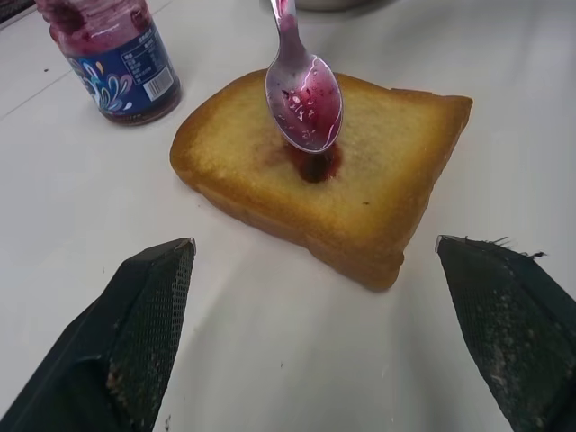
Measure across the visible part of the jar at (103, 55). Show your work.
True span ≈ 5.3 cm
Edges: (74, 70), (156, 30)
Span in pixels = √((156 - 74)² + (70 - 30)²) = 91 px
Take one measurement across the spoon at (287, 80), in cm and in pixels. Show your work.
True span ≈ 2.4 cm
Edges: (267, 92), (323, 62)
Span in pixels = √((323 - 267)² + (92 - 62)²) = 64 px
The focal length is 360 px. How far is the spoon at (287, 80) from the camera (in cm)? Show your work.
Depth = focal length × true span / span in pixels = 360 × 2.4 / 64 = 13.5 cm
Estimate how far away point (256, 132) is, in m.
0.184
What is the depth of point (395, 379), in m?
0.122
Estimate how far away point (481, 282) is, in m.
0.081
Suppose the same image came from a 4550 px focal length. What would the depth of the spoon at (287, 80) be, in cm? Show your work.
Depth = focal length × true span / span in pixels = 4550 × 2.4 / 64 = 170.6 cm
